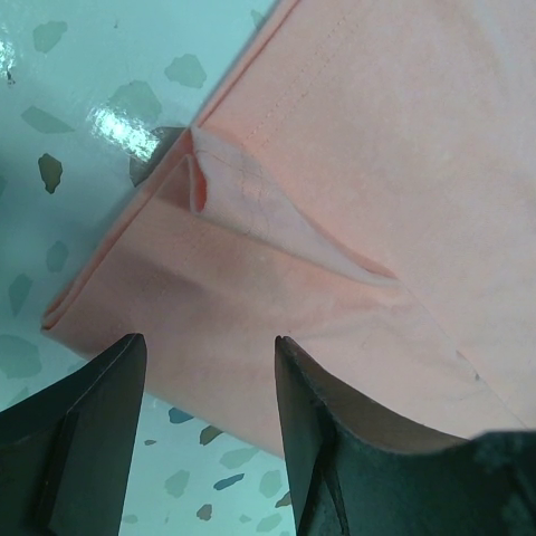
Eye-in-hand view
(1) Please find the distance between the shirt at <372, 166> and the gripper's fingertips. Answer in cm. Just the number.
Solution: 10.9
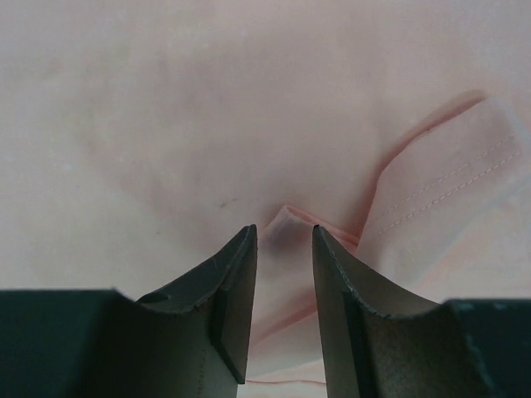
(2) Please find the distance between the sleeve at <455, 171> and the gripper's fingertips. Answer in cm. Just the number.
Solution: 8.5
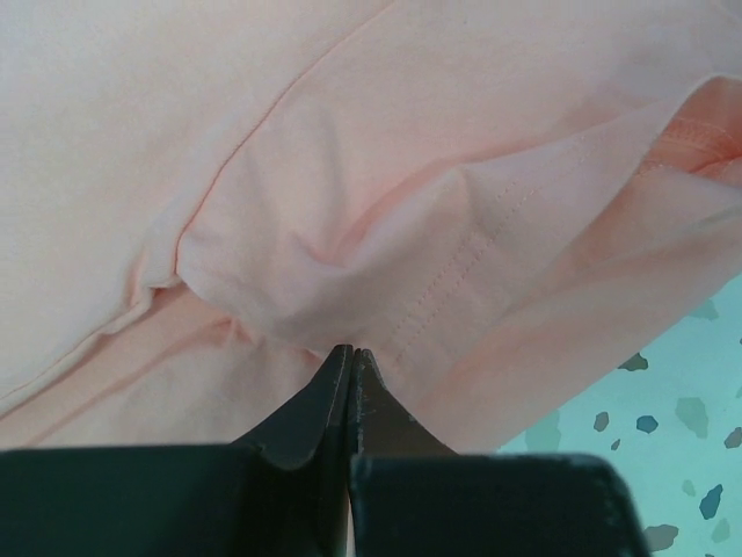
(3) Please find the distance between the cloth at <382, 139> and the gripper's fingertips. Answer in cm. Just the number.
Solution: 7.3
